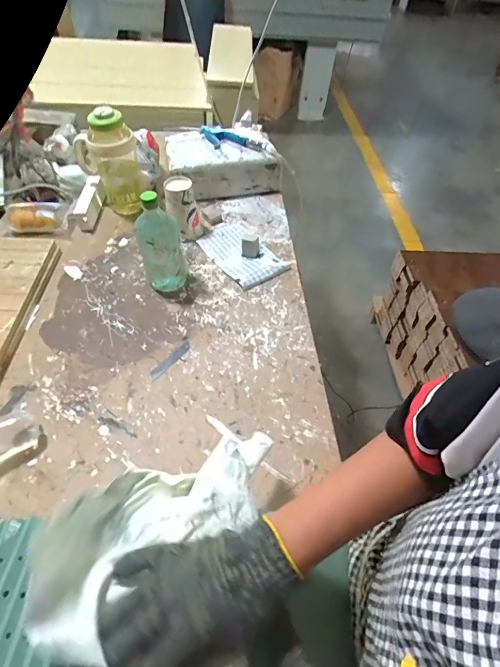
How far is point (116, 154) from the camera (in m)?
0.913
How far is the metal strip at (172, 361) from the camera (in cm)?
72.1
